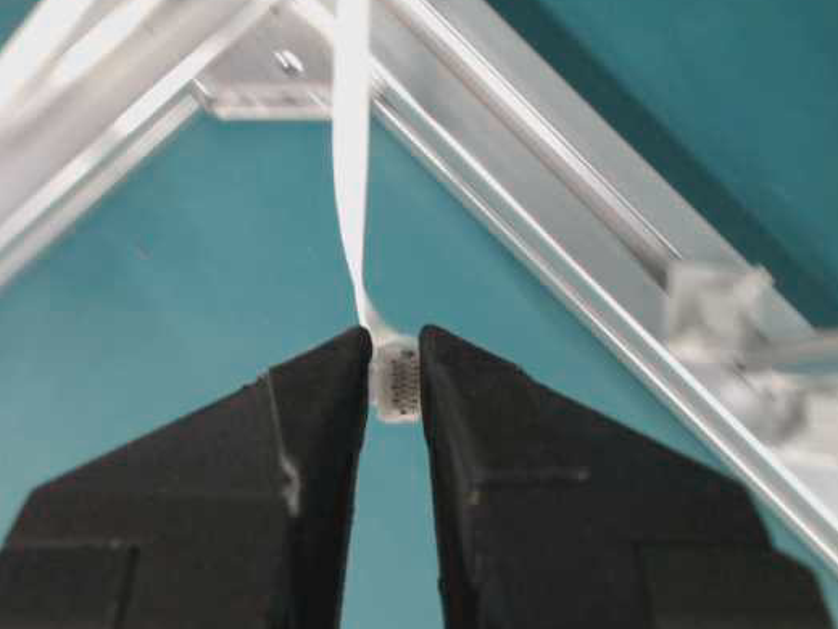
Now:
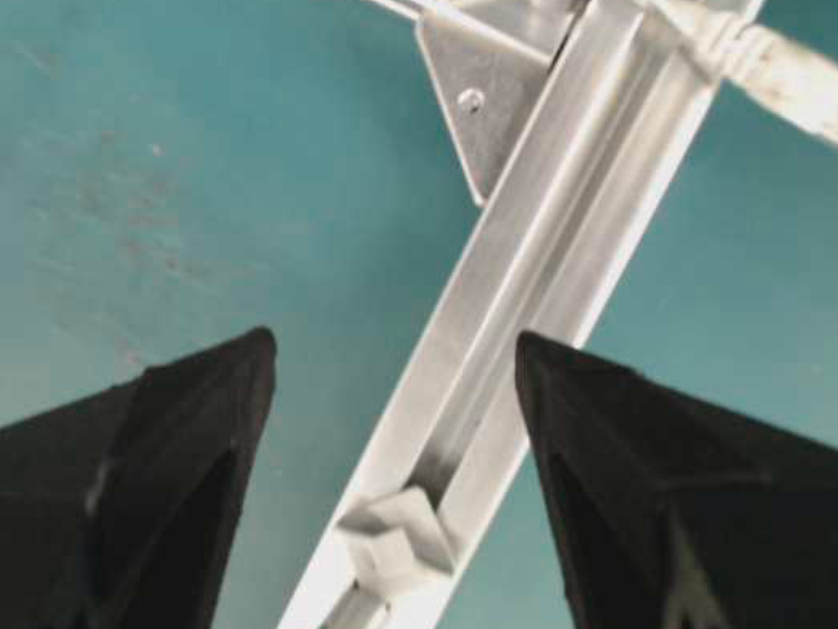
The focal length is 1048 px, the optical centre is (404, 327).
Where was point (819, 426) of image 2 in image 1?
out of view
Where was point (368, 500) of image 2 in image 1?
out of view
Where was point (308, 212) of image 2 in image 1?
out of view
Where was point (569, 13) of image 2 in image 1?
out of view
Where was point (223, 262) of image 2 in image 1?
out of view
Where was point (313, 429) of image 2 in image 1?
out of view
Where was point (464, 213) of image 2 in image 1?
out of view
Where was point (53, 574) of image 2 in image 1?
on the gripper
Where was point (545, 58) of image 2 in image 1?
out of view
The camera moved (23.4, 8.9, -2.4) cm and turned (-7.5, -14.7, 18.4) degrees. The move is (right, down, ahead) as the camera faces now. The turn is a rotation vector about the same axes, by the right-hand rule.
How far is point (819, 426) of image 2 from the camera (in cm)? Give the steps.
In image 1: out of view, so can't triangulate
Depth ≈ 22.6 cm
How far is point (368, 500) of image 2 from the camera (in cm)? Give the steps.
In image 1: out of view, so can't triangulate
Depth ≈ 21.2 cm
